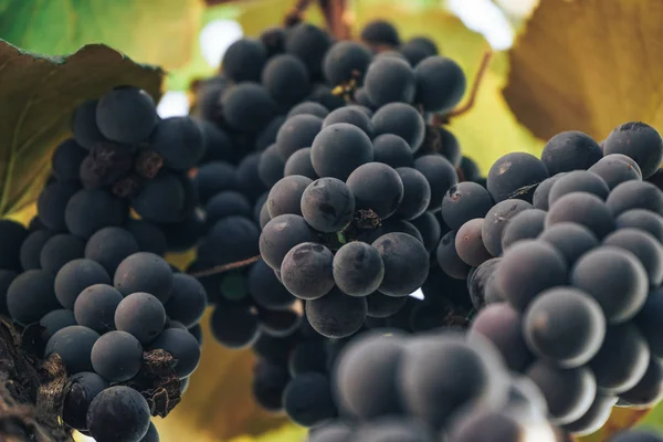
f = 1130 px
Give your best guess for how wide the single round grape @ x=449, y=377 is. [inches]
0.6 in
Pick the farther one: the single round grape @ x=449, y=377 or the grapevine branch @ x=225, y=267.
the grapevine branch
